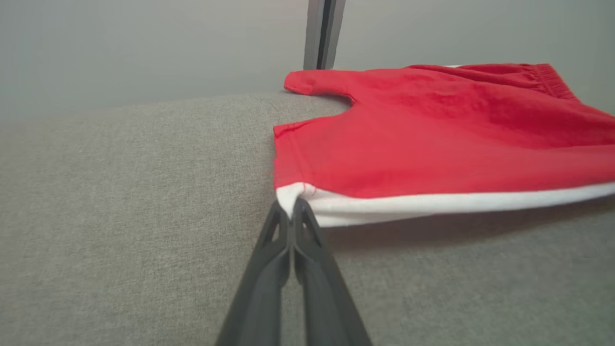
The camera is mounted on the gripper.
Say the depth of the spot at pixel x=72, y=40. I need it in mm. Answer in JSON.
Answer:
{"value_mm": 434}
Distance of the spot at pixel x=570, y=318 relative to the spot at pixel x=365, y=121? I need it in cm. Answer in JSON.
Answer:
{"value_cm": 18.4}
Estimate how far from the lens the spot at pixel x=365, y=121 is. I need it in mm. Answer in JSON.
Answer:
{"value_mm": 236}
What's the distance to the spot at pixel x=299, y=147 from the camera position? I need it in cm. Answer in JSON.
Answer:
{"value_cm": 21.1}
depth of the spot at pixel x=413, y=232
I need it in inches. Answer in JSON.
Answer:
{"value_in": 6.7}
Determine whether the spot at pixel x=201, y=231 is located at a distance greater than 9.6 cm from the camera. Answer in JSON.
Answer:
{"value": true}
